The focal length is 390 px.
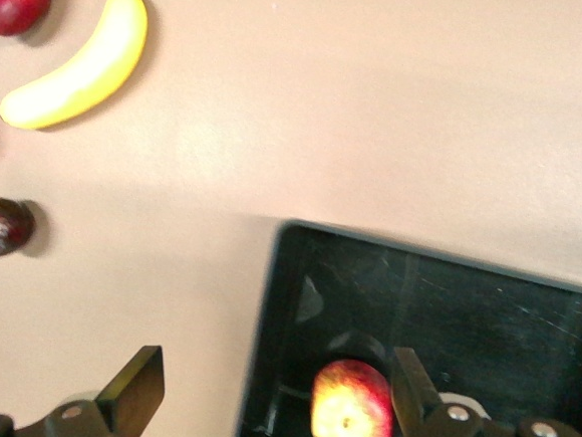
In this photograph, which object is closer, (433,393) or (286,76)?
(433,393)

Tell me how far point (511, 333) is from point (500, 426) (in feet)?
0.871

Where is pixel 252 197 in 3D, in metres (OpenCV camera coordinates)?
(-0.036, -0.020, 0.372)

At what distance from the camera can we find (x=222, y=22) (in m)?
0.366

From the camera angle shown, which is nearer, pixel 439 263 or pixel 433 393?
pixel 433 393

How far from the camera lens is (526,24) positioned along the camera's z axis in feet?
1.022

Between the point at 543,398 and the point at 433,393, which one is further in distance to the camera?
the point at 543,398

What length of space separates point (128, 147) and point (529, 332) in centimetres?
41.3

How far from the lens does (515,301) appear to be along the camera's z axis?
12.92 inches

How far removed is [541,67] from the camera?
31.2cm

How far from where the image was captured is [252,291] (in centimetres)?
37.9

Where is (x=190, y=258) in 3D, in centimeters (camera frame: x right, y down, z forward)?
(-10.0, 4.0, 39.1)

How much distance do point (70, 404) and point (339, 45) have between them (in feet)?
1.082

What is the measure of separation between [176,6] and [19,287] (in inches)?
13.55

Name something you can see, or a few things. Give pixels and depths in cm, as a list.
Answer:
- apple [352, 408]: 29.8 cm

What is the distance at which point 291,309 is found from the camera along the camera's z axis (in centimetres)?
36.7

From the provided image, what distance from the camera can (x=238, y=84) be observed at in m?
0.367

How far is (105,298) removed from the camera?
41.4 cm
